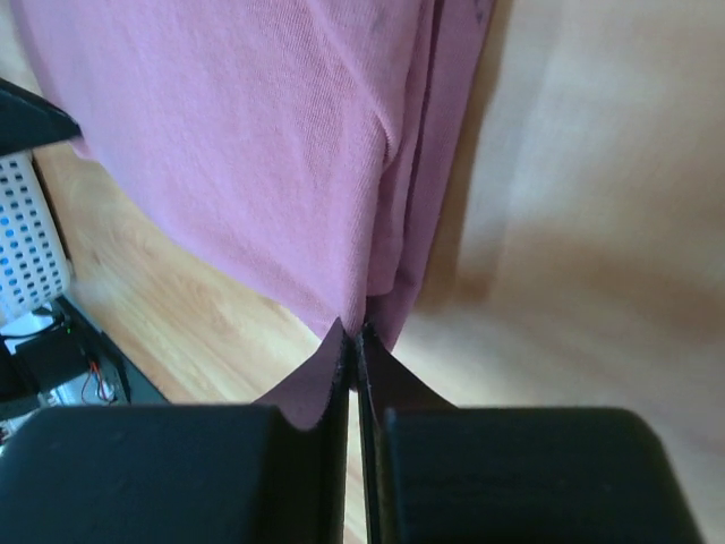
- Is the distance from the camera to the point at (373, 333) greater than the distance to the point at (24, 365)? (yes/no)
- No
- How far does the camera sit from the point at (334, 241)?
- 140 mm
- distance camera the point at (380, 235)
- 131 mm
